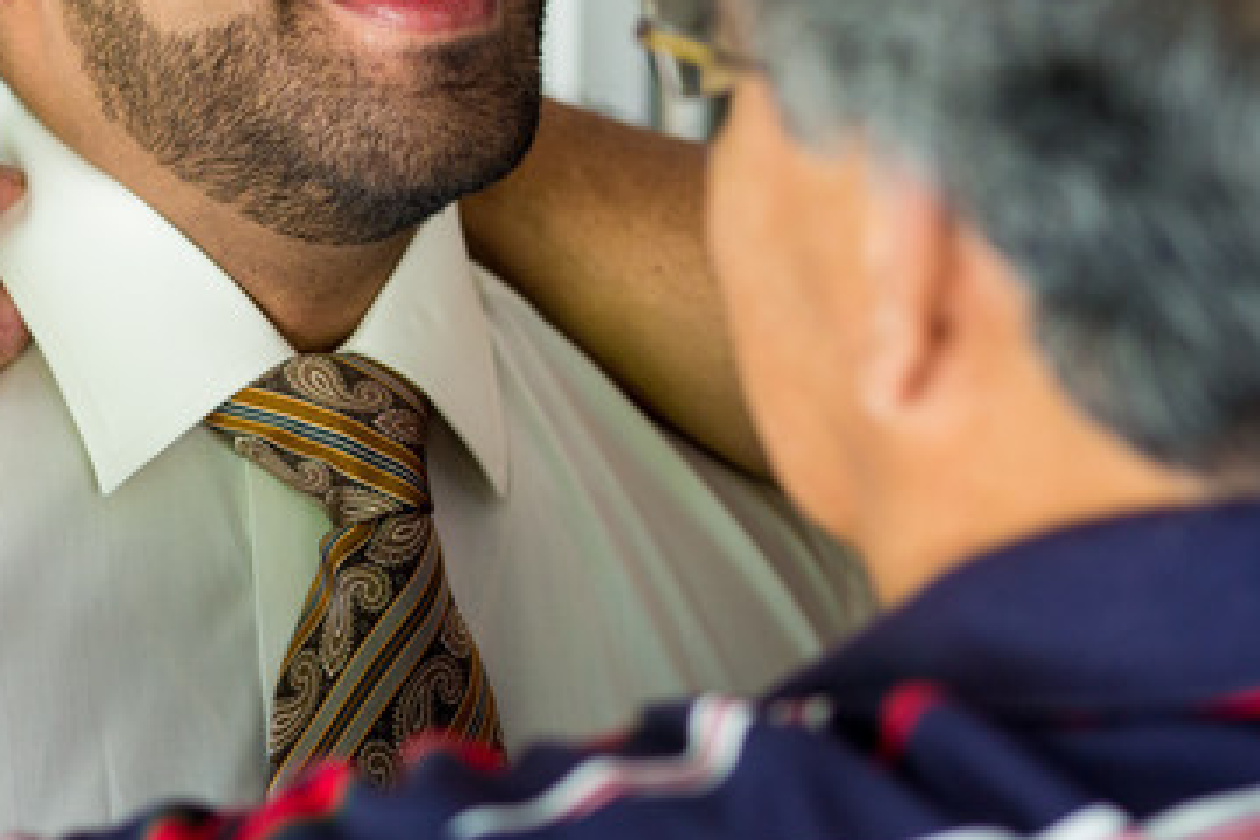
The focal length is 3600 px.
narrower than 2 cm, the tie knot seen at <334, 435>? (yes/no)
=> no
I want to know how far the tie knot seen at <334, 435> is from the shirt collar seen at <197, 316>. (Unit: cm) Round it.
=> Straight line: 5 cm.
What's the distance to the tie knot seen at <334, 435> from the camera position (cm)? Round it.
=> Maybe 91 cm.
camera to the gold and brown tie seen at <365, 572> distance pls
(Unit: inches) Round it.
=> I'd say 34 in.
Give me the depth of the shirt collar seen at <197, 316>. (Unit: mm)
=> Roughly 924 mm.
